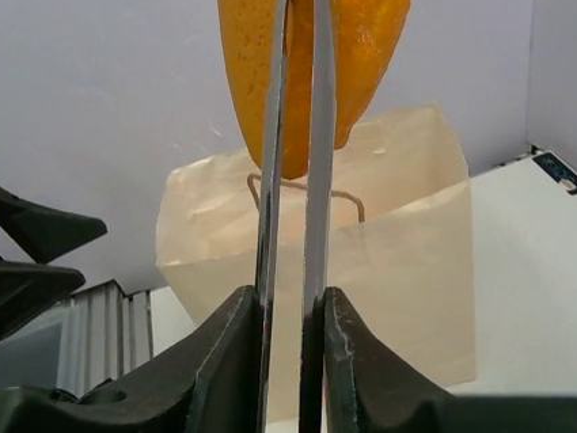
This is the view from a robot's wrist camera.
<question>Estimate depth: the spot at pixel (x=558, y=304).</question>
<answer>~64.9 centimeters.</answer>
<question>Guess how far the spot at pixel (x=88, y=221) is from the lens.</question>
<answer>~48.5 centimeters.</answer>
<question>What distance is the spot at pixel (x=367, y=27) from the camera at?</question>
<answer>~16.3 centimeters.</answer>
<question>Camera-to-spot at pixel (x=35, y=147) range?</question>
<answer>~72.2 centimeters.</answer>
